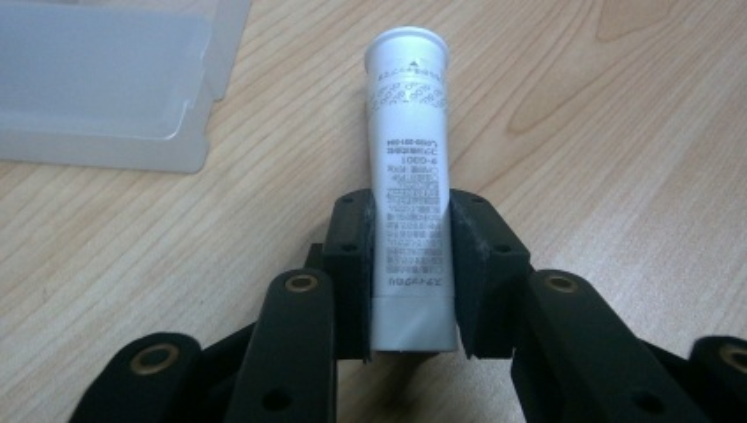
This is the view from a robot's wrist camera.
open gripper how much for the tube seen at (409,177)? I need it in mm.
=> 18 mm.
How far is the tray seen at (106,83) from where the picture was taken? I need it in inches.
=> 4.1 in.
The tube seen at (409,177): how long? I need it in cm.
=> 7.9 cm.
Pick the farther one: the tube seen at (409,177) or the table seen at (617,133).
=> The table.
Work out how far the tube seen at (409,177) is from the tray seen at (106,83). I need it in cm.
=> 8.8 cm.
